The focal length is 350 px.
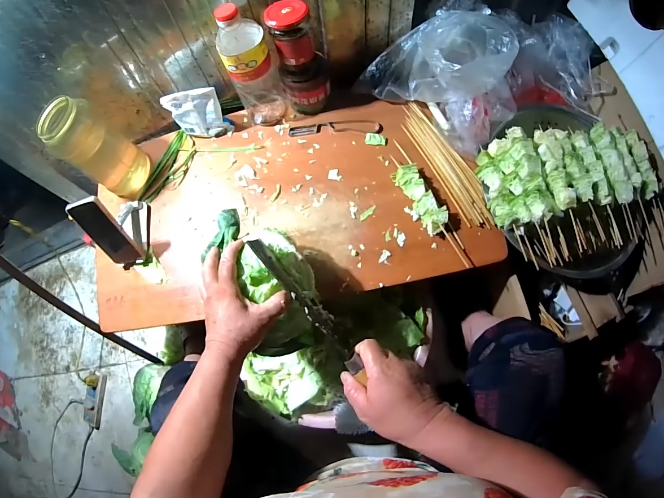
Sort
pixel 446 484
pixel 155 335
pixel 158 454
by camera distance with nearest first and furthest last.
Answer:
1. pixel 446 484
2. pixel 158 454
3. pixel 155 335

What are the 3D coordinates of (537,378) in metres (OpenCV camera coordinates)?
(0.228, 0.144, 0.319)

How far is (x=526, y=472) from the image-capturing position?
0.24 metres

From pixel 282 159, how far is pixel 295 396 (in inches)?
17.23

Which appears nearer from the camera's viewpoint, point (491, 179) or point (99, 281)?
point (491, 179)

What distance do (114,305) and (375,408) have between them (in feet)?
1.79

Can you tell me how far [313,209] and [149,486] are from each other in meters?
0.48

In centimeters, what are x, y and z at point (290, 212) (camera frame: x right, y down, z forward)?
(-7.0, -6.3, 58.8)

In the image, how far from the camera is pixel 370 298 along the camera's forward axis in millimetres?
671

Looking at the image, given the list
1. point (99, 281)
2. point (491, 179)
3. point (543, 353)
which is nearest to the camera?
point (543, 353)

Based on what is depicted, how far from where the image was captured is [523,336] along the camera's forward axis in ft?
1.23

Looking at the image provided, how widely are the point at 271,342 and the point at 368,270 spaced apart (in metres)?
0.20

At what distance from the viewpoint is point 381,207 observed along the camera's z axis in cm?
58.2

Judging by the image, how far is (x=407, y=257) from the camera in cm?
56.3

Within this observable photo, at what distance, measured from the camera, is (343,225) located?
0.58 m

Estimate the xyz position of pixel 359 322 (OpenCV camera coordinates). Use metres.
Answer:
(0.052, 0.141, 0.659)

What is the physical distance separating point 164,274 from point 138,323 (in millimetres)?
111

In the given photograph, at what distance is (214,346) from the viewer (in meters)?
0.38

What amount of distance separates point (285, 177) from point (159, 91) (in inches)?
12.08

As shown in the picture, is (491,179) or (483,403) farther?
(491,179)

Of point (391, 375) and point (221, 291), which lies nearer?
point (391, 375)

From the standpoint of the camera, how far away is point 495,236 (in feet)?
1.82

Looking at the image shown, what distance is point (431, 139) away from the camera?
0.59 m
